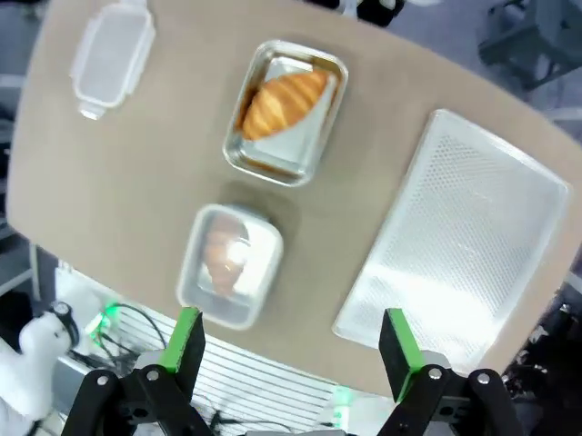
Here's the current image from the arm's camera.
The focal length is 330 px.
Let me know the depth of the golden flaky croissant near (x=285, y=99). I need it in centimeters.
42.0 centimeters
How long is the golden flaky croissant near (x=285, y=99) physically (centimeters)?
12.3 centimeters
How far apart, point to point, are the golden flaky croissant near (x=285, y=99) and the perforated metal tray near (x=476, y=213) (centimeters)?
34.4 centimeters
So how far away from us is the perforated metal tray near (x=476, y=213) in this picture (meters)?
0.475 meters
